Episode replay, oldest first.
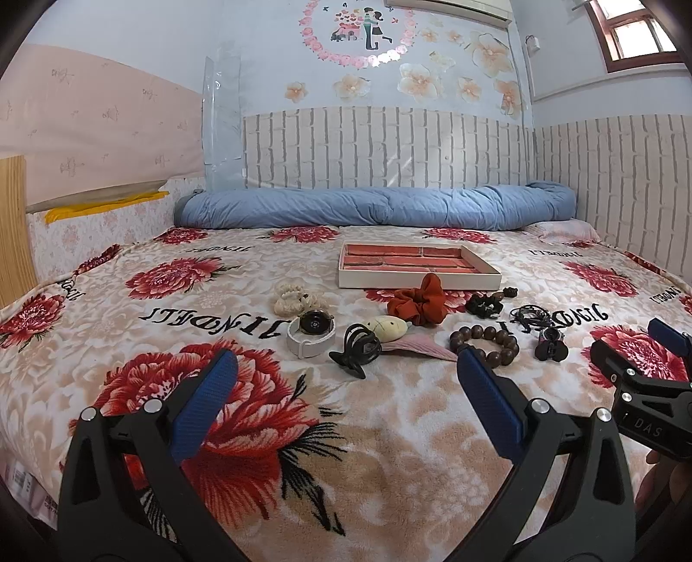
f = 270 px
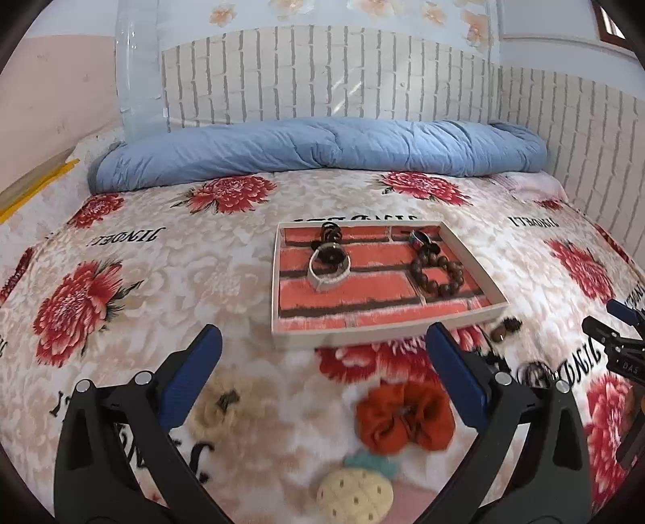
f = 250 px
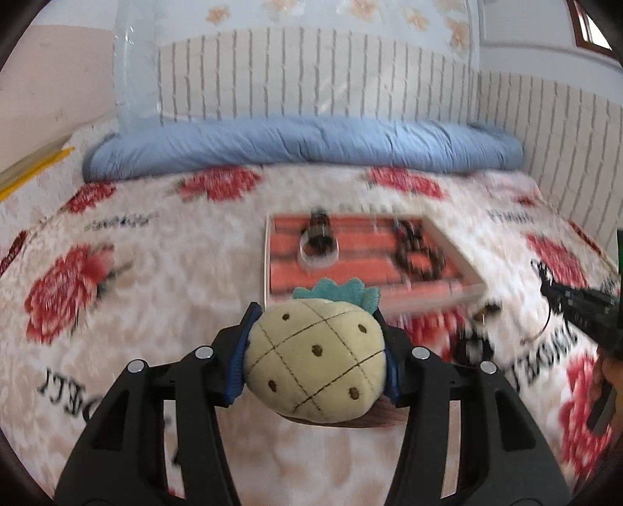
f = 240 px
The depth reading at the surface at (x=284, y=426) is 177 mm.
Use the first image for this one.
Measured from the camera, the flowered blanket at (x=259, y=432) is 184 mm away.
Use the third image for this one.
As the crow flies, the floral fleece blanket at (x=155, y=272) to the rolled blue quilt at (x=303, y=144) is 616 mm.
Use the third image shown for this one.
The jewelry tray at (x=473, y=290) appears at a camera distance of 286 mm.
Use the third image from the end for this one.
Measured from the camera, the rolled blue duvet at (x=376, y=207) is 1062 mm away.
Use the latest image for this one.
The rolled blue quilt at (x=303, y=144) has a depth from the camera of 752 mm.
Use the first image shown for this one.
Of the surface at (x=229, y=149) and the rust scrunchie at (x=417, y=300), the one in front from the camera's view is the rust scrunchie at (x=417, y=300).
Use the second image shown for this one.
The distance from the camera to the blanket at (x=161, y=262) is 392 mm.
